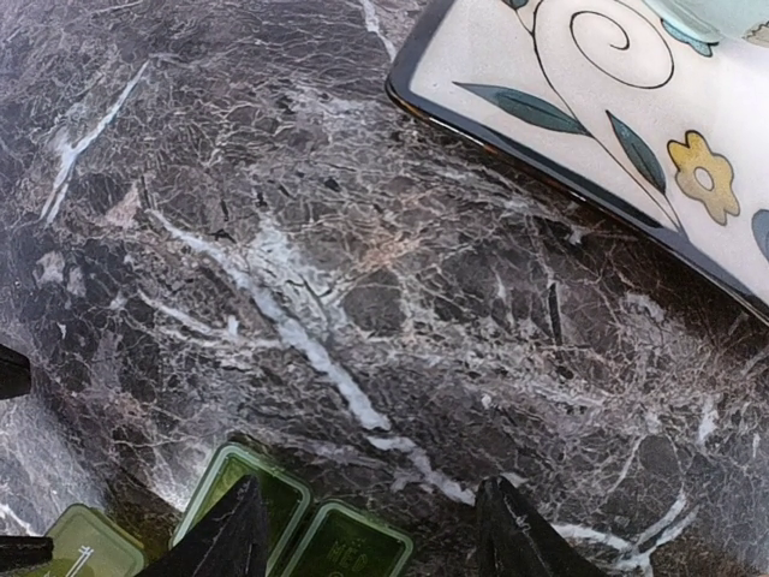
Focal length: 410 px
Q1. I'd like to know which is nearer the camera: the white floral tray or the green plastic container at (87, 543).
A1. The green plastic container

